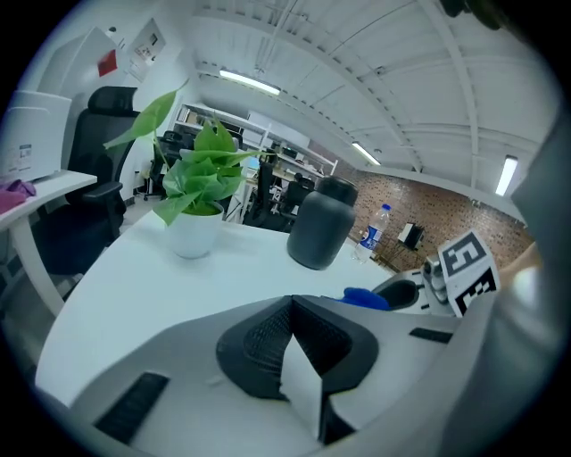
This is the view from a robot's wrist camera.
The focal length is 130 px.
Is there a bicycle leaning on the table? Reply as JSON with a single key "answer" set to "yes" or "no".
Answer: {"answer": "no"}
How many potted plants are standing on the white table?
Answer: There is one potted plant on the white table.
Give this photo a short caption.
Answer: Gripper view of an office tabletop
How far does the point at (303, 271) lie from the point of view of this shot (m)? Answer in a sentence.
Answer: The point at (303, 271) sits about 0.29 meters away.
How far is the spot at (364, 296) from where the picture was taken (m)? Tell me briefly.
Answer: Close to 0.18 meters.
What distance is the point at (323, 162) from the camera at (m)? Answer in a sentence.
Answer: That's 3.59 meters.
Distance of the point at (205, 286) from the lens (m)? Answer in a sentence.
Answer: It's roughly 0.16 meters from the lens.
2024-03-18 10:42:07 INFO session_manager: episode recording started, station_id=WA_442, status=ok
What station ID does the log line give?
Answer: The station ID in the log line is WA_442.
